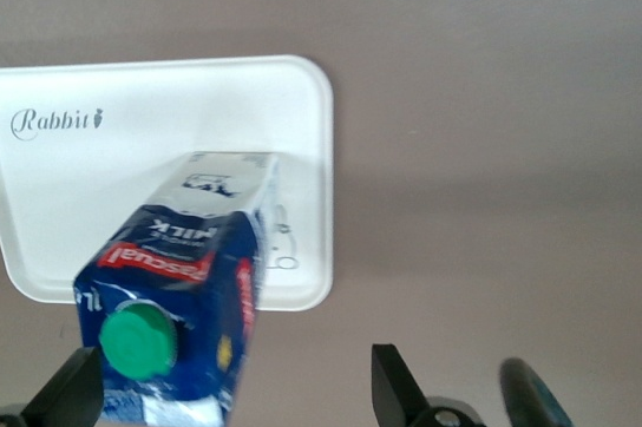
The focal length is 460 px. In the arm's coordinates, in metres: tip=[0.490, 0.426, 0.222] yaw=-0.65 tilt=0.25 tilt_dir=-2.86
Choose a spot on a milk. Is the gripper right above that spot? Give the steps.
Milk: pixel (183, 293)
Going straight down, the gripper lands at: (292, 175)
Gap right in the picture ≈ -0.028 m
Gap up in the picture ≈ 0.006 m, after correcting for the viewing angle (in raw pixels, the point is below the landing spot)
Picture right, in the arm's axes = (cos(yaw), sin(yaw)) = (cos(-0.65), sin(-0.65)) = (0.796, -0.605)
Picture up, in the arm's axes = (-sin(yaw), cos(yaw)) = (0.605, 0.796)
Move = gap right × picture right + gap up × picture up = -0.028 × (0.796, -0.605) + 0.006 × (0.605, 0.796) = (-0.019, 0.022) m
Target = tip + move = (0.490, 0.426) + (-0.019, 0.022) = (0.471, 0.448) m
Distance to move = √((-0.019)² + 0.022²) = 0.029 m
Lined up (within 0.02 m)? 0.029 ≥ 0.02, so no
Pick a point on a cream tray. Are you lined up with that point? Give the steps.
Cream tray: pixel (124, 138)
Going straight down, the gripper lands at: (292, 175)
Gap right in the picture ≈ -0.140 m
Gap up in the picture ≈ 0.028 m
Picture right, in the arm's axes = (cos(yaw), sin(yaw)) = (cos(-0.65), sin(-0.65)) = (0.796, -0.605)
Picture up, in the arm's axes = (-sin(yaw), cos(yaw)) = (0.605, 0.796)
Move = gap right × picture right + gap up × picture up = -0.140 × (0.796, -0.605) + 0.028 × (0.605, 0.796) = (-0.095, 0.107) m
Target = tip + move = (0.490, 0.426) + (-0.095, 0.107) = (0.395, 0.533) m
Distance to move = √((-0.095)² + 0.107²) = 0.143 m
Lined up (within 0.02 m)? 0.143 ≥ 0.02, so no
